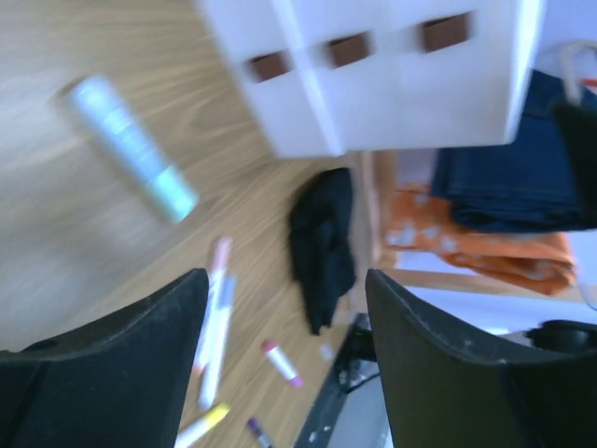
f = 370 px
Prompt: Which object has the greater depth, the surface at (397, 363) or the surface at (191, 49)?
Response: The surface at (191, 49)

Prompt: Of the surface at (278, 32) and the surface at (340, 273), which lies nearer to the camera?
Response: The surface at (278, 32)

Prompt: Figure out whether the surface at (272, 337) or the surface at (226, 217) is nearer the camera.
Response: The surface at (226, 217)

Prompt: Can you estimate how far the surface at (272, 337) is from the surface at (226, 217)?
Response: Roughly 18.2 centimetres

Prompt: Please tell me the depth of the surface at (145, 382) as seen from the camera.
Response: Roughly 8.8 centimetres

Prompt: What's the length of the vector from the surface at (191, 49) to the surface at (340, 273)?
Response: Roughly 39.2 centimetres

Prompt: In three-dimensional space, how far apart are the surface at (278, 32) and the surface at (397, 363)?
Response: Roughly 30.0 centimetres

